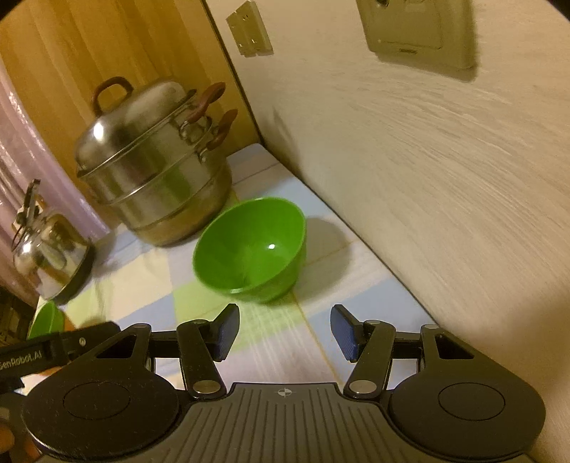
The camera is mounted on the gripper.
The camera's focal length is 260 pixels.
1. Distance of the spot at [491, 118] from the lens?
Roughly 0.094m.
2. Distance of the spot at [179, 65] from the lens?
Roughly 0.491m.
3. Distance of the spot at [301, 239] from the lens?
Roughly 0.290m.
